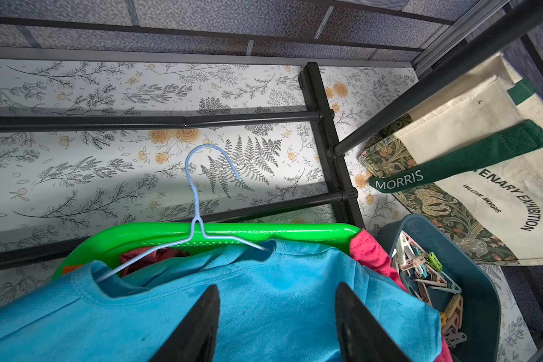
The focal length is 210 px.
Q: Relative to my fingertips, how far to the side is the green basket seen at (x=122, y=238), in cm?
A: left by 15.3 centimeters
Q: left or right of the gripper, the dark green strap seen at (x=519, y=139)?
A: right
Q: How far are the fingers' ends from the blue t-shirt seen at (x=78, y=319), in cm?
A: approx. 18.2 centimeters
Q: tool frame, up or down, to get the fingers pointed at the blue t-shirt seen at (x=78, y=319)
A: down
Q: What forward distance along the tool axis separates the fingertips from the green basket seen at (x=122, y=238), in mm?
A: approx. 99 millimeters
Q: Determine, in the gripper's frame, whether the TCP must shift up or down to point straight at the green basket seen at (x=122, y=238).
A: down
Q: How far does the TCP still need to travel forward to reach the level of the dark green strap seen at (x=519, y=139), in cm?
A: approx. 19.9 centimeters
